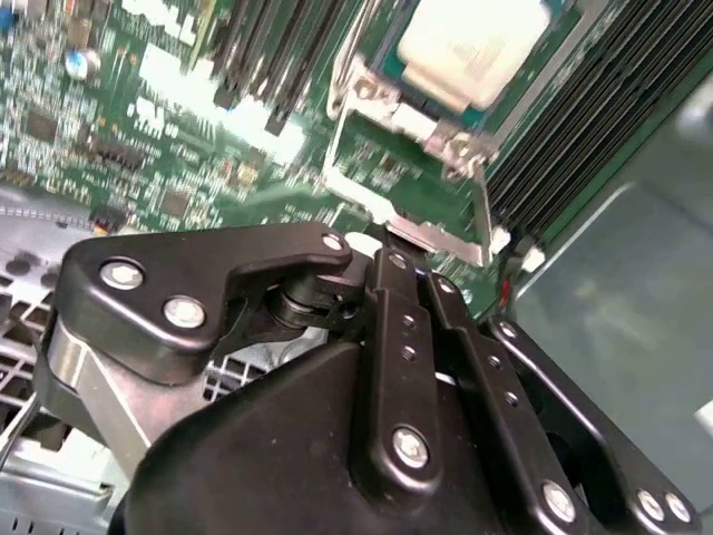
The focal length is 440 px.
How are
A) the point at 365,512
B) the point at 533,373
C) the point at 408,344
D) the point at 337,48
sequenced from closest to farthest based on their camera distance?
the point at 365,512 → the point at 408,344 → the point at 533,373 → the point at 337,48

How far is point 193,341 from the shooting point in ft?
0.224

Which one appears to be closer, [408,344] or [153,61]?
[408,344]

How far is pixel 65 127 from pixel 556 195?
210 millimetres

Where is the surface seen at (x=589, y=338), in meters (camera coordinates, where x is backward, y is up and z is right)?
(-0.171, -0.029, 0.092)

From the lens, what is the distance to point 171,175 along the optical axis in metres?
0.190

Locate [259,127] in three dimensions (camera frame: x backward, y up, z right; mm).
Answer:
(-179, 56, -39)

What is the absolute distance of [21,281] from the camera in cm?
22.5

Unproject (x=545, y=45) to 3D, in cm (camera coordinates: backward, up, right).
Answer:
(-16.1, 8.1, 7.0)

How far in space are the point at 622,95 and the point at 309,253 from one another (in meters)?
0.149

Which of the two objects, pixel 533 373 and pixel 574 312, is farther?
pixel 574 312

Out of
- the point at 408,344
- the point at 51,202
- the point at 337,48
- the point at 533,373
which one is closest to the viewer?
the point at 408,344

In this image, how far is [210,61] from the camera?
0.495ft

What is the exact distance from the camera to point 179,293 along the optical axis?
0.075 m

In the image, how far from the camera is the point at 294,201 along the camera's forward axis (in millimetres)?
198

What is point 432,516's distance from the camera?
0.208 feet

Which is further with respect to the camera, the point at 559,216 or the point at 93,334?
the point at 559,216

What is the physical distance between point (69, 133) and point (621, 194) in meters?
0.233

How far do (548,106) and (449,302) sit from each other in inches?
4.09

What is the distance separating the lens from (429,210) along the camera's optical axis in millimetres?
201

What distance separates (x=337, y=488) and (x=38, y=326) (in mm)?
214

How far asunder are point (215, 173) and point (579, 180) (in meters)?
0.158

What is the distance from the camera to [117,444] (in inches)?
2.71
